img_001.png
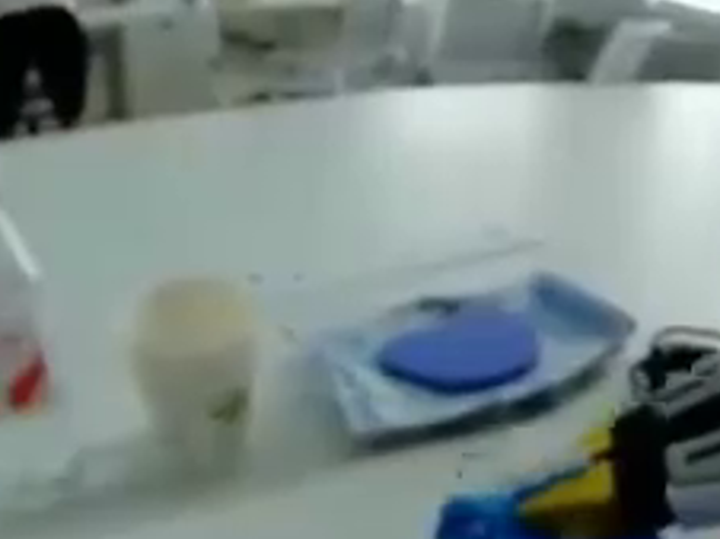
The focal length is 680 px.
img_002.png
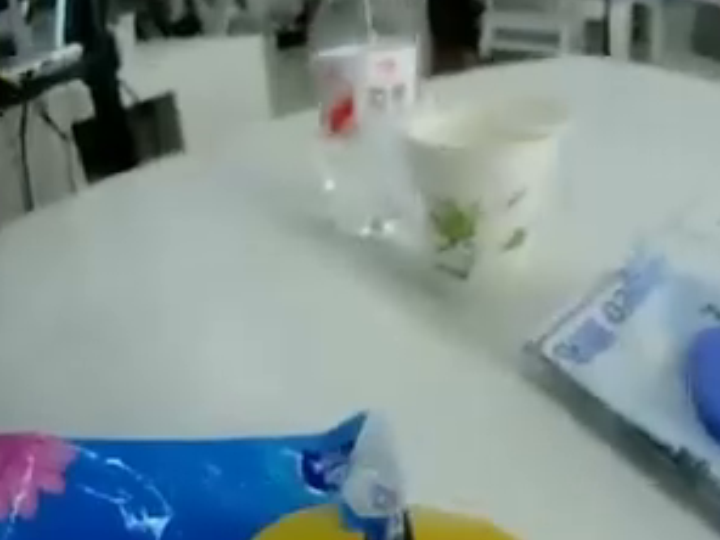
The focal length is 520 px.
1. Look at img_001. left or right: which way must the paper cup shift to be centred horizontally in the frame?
Right.
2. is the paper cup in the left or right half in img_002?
Right.
